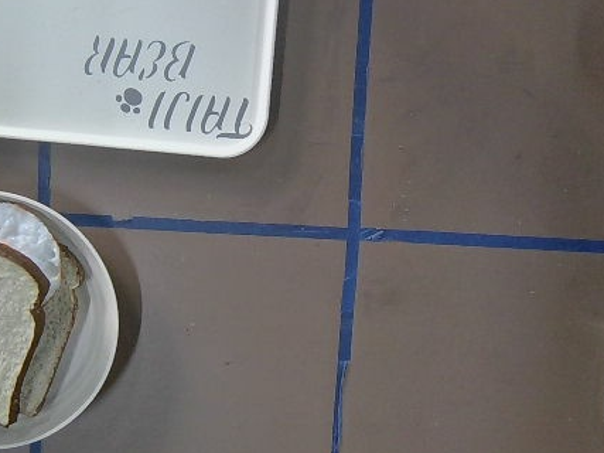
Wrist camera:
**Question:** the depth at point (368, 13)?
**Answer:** Looks like 50.1 centimetres.

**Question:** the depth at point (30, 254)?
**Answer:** Looks like 48.3 centimetres.

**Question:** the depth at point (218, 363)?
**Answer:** Looks like 51.5 centimetres.

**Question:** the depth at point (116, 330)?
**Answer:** Looks like 49.9 centimetres.

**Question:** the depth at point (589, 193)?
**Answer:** Looks like 51.0 centimetres.

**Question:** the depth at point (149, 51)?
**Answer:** Looks like 50.1 centimetres.

